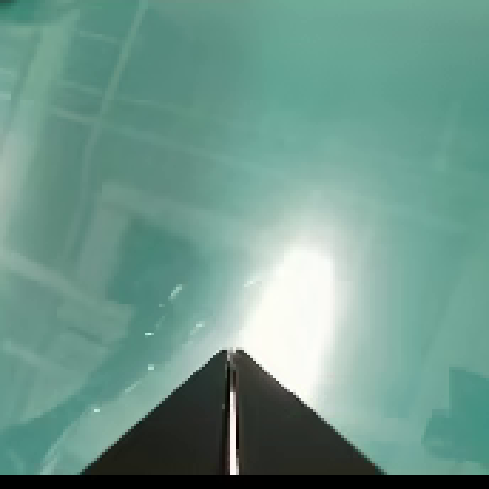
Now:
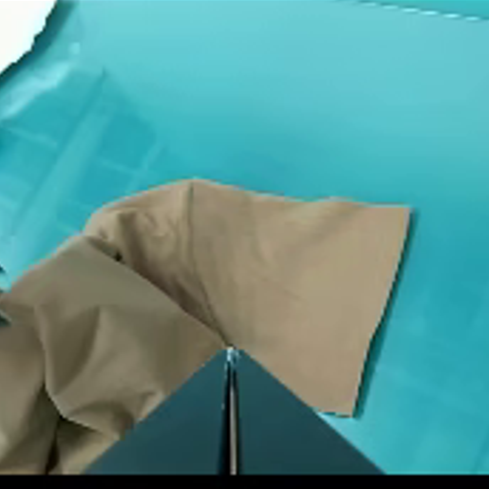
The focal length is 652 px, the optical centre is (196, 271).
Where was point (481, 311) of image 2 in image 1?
[454, 170]
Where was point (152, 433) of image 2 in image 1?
on the gripper
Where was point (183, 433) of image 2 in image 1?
on the gripper
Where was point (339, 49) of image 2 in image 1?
out of view
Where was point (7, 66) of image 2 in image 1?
out of view
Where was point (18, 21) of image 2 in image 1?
out of view
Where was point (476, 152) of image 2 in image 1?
out of view
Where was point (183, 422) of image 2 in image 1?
on the gripper
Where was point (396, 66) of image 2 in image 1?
out of view
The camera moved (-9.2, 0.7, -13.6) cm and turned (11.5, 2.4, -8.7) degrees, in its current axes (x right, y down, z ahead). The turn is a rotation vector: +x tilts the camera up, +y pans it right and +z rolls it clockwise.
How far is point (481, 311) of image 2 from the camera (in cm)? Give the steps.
Match in image 1: (454, 170)
Lens distortion: small
Corrected for the turn = (454, 170) rotated by (-11.5, -2.4, 8.7) degrees = (424, 339)
Parallax in x = 424 − 481 = -57 px
Pixels from centre = 424 − 196 = 228 px
Depth = (focal length × move right − pixels from centre × move ahead) / parallax = (652 × (-9.2) − 228 × (-13.6)) / (-57) = (-5998.4 − (-3100.8)) / (-57) = -2897.6 / (-57) = 50.8 cm
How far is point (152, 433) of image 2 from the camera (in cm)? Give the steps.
Match in image 1: it moves with the camera, so can't triangulate
Depth by eye ≈ 11.8 cm
